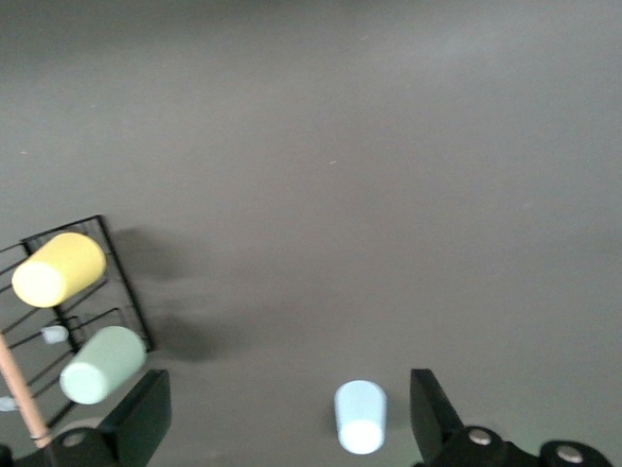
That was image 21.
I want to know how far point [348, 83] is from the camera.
0.531 m

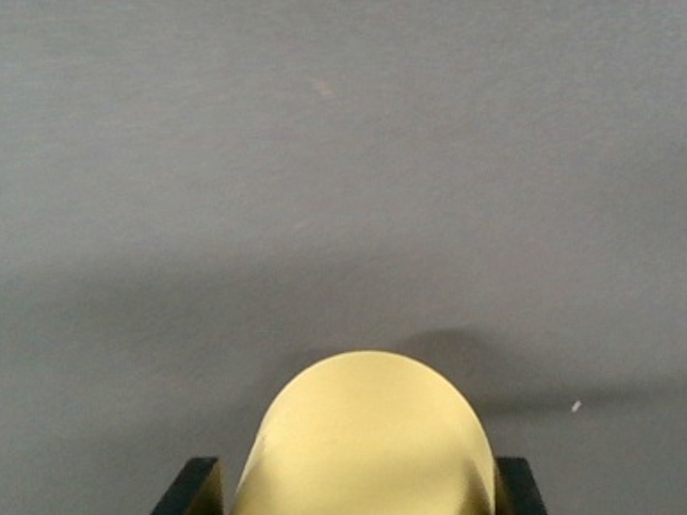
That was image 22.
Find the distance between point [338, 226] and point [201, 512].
0.094 m

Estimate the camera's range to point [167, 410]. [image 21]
0.152 m

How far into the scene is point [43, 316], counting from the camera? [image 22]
0.226 m

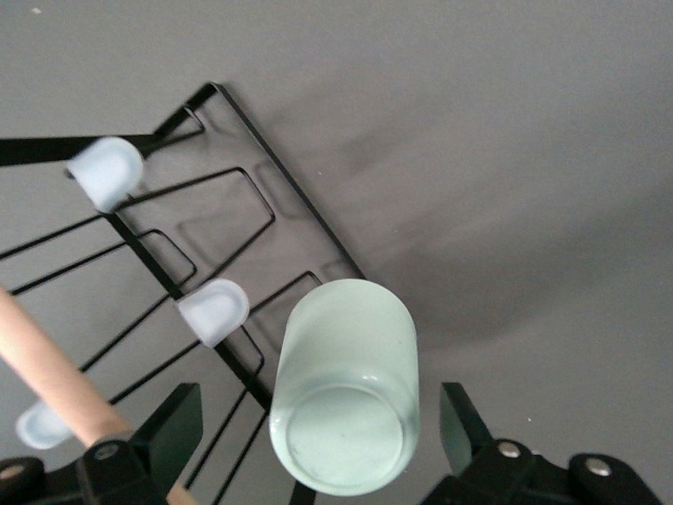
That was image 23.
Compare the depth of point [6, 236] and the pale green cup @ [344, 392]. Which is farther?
point [6, 236]

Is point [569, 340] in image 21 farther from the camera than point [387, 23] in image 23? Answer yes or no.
yes

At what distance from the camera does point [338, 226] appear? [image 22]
0.207 m

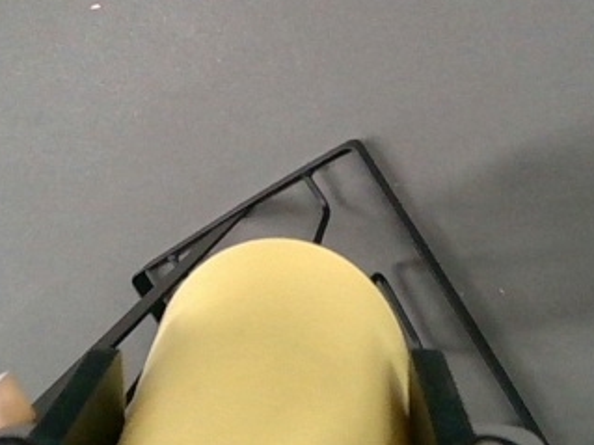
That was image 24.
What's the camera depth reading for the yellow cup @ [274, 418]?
0.126 m

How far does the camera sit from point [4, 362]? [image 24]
0.402 m

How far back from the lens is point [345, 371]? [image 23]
0.154 m

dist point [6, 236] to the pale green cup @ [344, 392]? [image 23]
0.334 m

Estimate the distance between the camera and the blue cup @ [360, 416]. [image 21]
0.571 m

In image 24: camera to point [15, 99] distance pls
0.350 m

